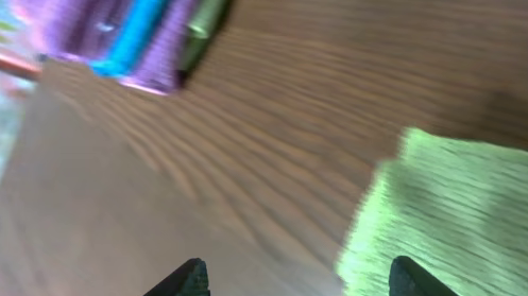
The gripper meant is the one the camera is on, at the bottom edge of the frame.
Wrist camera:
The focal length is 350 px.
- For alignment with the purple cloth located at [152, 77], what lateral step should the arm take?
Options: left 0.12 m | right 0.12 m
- left 0.12 m
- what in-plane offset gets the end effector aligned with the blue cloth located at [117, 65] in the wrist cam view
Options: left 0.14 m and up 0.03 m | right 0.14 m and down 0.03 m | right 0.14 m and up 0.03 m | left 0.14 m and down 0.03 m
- left 0.14 m and up 0.03 m
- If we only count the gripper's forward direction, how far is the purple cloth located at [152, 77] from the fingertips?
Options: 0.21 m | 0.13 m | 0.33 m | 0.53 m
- 0.21 m
